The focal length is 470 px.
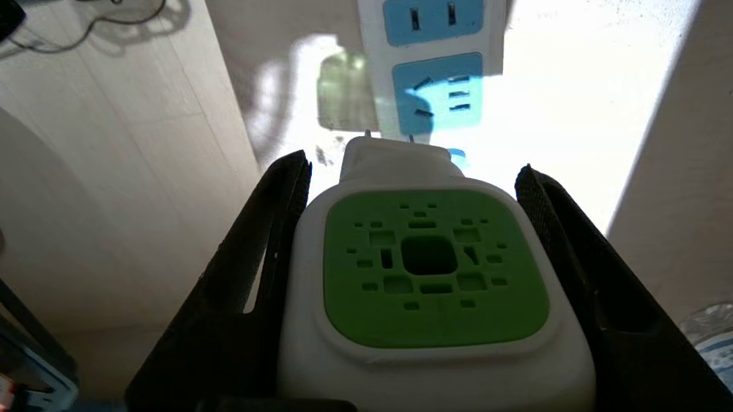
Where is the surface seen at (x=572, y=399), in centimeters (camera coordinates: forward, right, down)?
(6.9, 3.0, 2.8)

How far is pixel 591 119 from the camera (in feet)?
0.790

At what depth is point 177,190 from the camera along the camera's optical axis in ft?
4.613

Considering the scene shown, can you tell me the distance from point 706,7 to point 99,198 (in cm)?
154.5

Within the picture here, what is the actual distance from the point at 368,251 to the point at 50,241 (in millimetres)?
1787

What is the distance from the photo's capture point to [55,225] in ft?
4.908

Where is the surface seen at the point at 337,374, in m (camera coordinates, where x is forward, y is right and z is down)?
(0.070, -0.004, 0.025)

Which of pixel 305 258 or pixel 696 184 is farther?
pixel 696 184

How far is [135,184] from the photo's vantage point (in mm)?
1387

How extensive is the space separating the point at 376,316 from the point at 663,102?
0.229 meters

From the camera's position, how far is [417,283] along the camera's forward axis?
78 millimetres

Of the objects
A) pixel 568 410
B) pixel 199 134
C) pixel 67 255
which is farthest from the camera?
pixel 67 255

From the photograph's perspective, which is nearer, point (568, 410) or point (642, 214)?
point (568, 410)

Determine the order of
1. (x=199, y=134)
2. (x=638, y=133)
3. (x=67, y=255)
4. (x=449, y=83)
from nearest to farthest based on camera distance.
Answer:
(x=449, y=83), (x=638, y=133), (x=199, y=134), (x=67, y=255)

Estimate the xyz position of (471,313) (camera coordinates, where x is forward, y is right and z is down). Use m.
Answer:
(0.075, 0.016, 0.017)

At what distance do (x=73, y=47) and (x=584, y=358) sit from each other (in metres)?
1.297

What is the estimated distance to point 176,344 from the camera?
0.244 feet

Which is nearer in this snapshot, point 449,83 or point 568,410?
point 568,410

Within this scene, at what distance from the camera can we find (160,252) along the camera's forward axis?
5.232ft

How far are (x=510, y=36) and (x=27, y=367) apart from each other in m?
0.386

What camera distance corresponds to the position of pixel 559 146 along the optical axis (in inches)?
9.95

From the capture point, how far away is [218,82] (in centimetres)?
116.1

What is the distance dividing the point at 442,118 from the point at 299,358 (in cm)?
14.5
